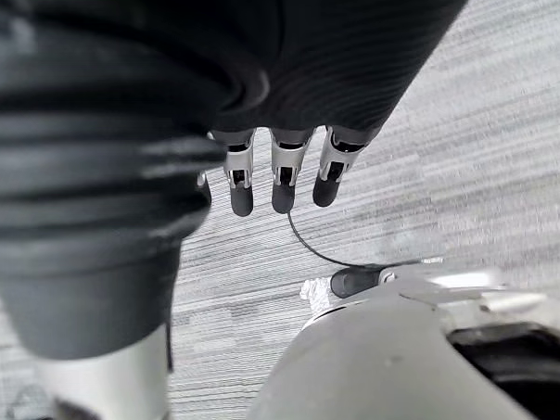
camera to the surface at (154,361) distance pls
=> 0.062 m
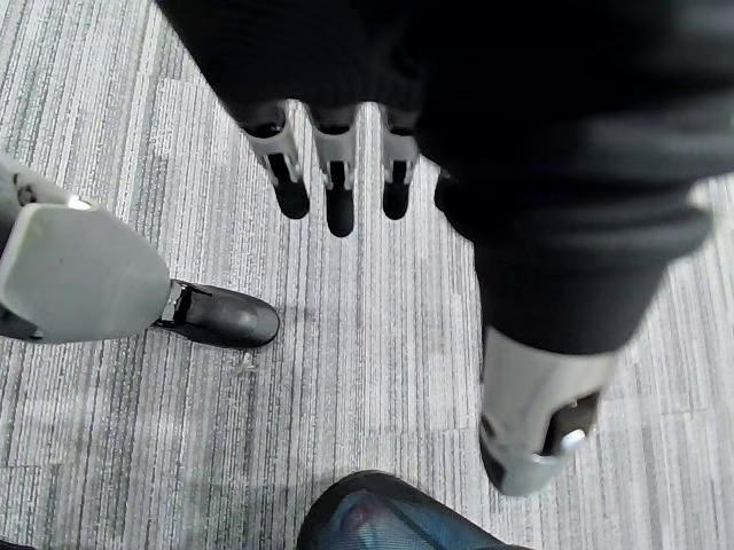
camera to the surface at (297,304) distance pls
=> 0.474 m
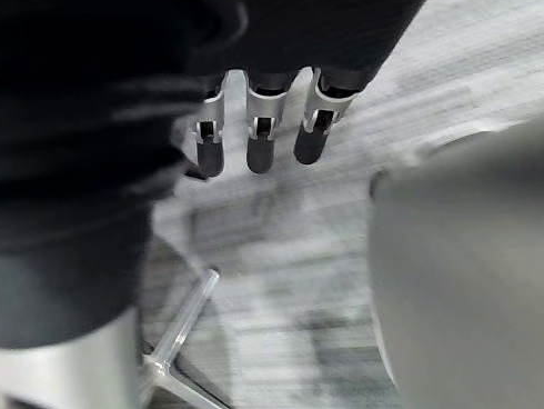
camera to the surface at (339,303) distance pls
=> 0.602 m
